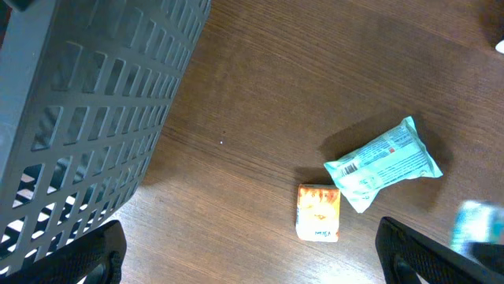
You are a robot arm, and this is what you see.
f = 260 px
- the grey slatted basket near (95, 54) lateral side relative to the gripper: left
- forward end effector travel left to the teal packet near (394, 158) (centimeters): 20.4
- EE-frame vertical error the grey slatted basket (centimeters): up by 5.3
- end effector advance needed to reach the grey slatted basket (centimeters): 8.8
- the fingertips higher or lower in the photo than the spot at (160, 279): higher
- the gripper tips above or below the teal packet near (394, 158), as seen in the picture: below
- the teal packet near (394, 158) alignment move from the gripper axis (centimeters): right by 17.6 and down by 8.4
